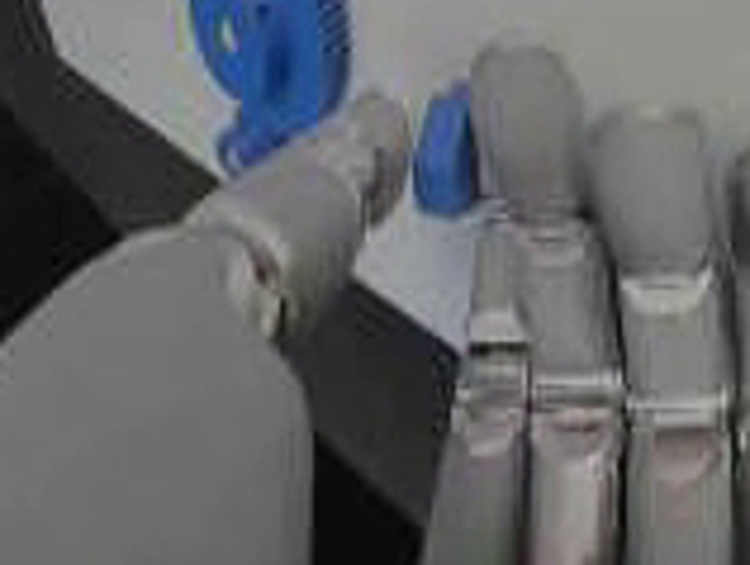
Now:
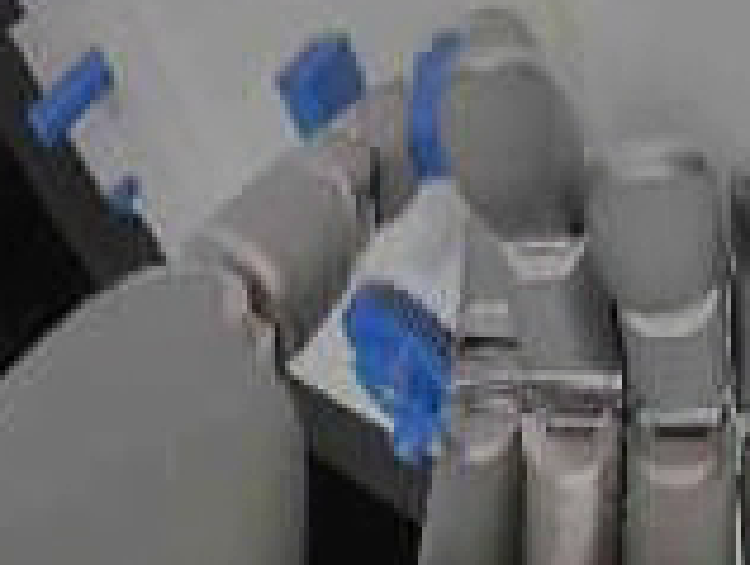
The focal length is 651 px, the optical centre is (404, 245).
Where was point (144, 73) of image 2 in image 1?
out of view
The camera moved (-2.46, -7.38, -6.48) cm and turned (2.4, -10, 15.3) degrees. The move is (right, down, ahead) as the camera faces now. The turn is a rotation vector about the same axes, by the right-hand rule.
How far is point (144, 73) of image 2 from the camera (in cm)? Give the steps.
In image 1: out of view, so can't triangulate
Depth by eye ≈ 24.0 cm
